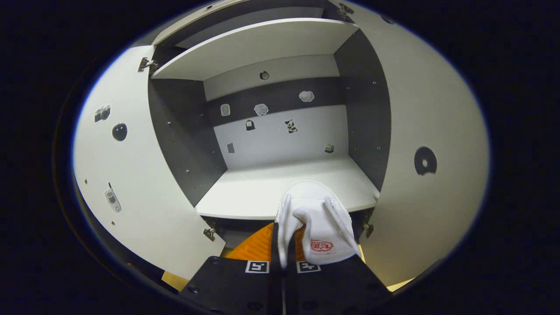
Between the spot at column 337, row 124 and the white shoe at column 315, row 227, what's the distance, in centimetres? 44.2cm
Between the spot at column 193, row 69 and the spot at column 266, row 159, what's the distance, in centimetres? 46.2cm
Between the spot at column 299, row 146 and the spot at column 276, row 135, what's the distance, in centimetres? 9.3cm
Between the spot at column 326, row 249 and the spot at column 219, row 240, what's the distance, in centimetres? 43.3cm
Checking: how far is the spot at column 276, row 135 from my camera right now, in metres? 0.500m
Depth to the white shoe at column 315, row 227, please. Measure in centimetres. 10.9cm
